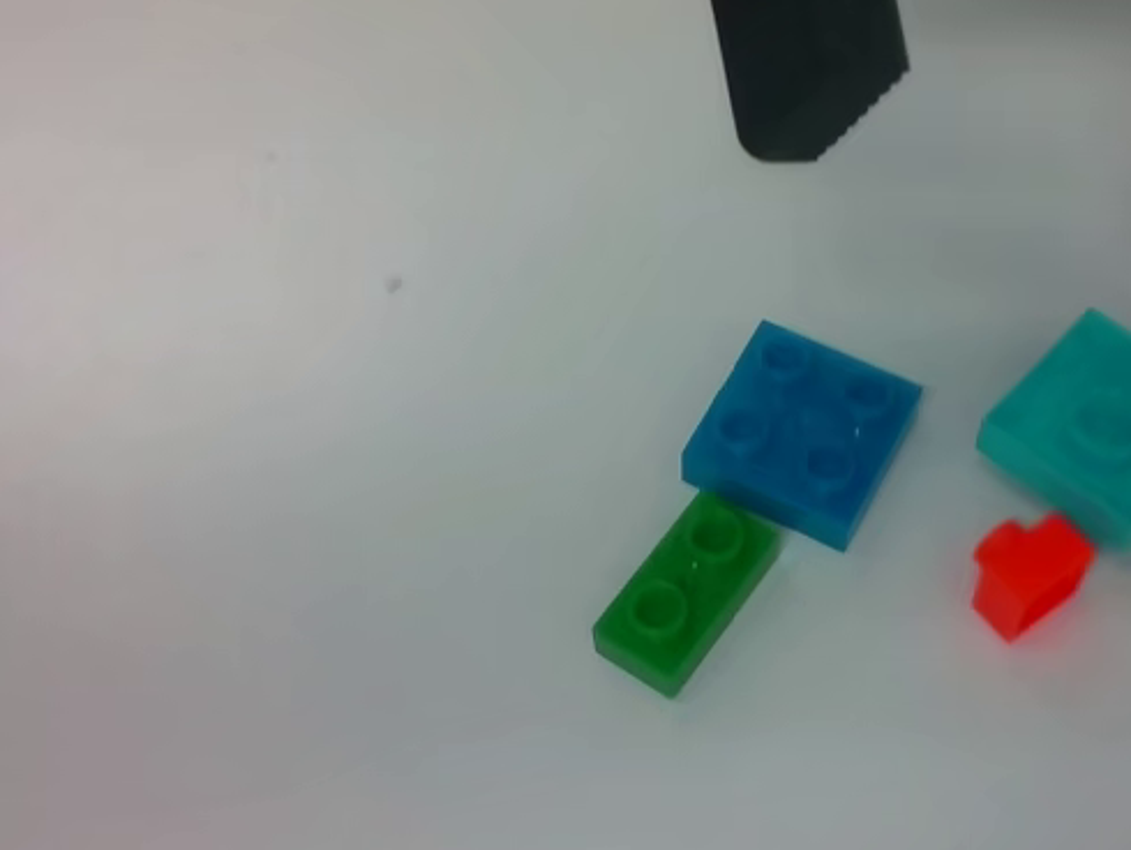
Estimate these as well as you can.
1. The arm nudges the green brick at [712, 560] directly toward the red block at [1035, 569]. In which image direction does the green brick at [712, 560] move, right or left?
right
2. To get the blue tile at [797, 437] sliding away from the red block at [1035, 569], which side of it do I hit, left or right, camera view?
right
3. Which side of the image has the blue tile at [797, 437] in it, left or right?
right
4. When adding a border on one side to centre the teal block at [1106, 430], which side is left without a border, right or left?
left
5. Which side of the green brick at [712, 560] is the midpoint between the teal block at [1106, 430] and the green brick at [712, 560], right or left?
right
6. Working up from the photo's lower edge, would the teal block at [1106, 430] be met sooner than the green brick at [712, 560]?
no
